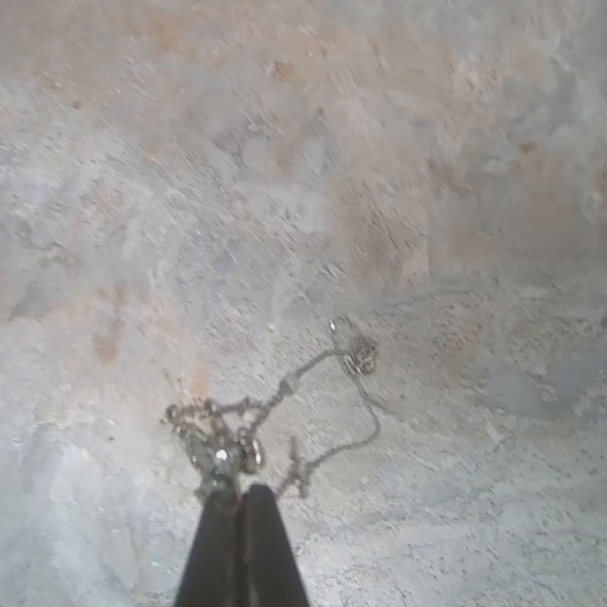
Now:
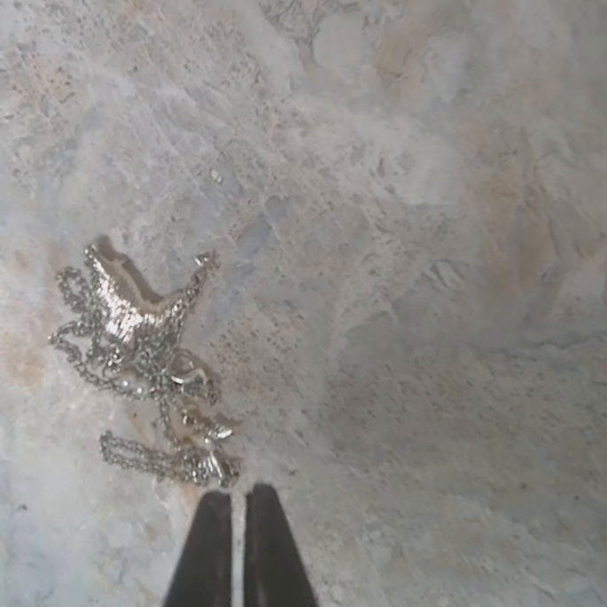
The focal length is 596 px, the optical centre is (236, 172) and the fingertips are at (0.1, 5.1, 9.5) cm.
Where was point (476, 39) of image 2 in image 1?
[328, 137]
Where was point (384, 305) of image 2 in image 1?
[300, 293]
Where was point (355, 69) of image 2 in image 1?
[266, 164]
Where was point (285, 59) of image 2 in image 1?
[228, 165]
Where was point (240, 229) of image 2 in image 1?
[214, 260]
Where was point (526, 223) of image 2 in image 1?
[374, 234]
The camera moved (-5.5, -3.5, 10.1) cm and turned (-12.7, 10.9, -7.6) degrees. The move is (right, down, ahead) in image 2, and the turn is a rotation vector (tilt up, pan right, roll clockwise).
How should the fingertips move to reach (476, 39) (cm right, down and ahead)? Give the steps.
Match in image 1: (328, 137)
Lens distortion: small
With the camera's turn undone = (328, 137) rotated by (12.7, -10.9, 7.6) degrees = (228, 7)
Disparity in x = 228 − 476 = -248 px
Pixels from centre = 228 − 236 = -8 px
Depth = (focal length × move right − pixels from centre × move ahead) ÷ disparity = (596 × (-5.5) − (-8) × 10.1) ÷ (-248) = (-3278 − (-80.8)) ÷ (-248) = -3197.2 ÷ (-248) = 12.9 cm
Right of the camera ≈ 5.2 cm
Down from the camera ≈ -2.7 cm
Offset = (right, down, depth) − fingertips = (5.2, -2.7, 12.9) − (0.1, 5.1, 9.5) = (5.1, -7.8, 3.4) cm
Is that point where the fingertips would close? no
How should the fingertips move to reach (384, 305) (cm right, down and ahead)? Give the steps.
Match in image 1: (300, 293)
Lens distortion: small
With the camera's turn undone = (300, 293) rotated by (12.7, -10.9, 7.6) degrees = (178, 159)
Disparity in x = 178 − 384 = -206 px
Pixels from centre = 178 − 236 = -58 px
Depth = (focal length × move right − pixels from centre × move ahead) ÷ disparity = (596 × (-5.5) − (-58) × 10.1) ÷ (-206) = (-3278 − (-585.8)) ÷ (-206) = -2692.2 ÷ (-206) = 13.1 cm
Right of the camera ≈ 3.3 cm
Down from the camera ≈ 2.7 cm
Offset = (right, down, depth) − fingertips = (3.3, 2.7, 13.1) − (0.1, 5.1, 9.5) = (3.2, -2.4, 3.6) cm
Is that point where the fingertips would close? no
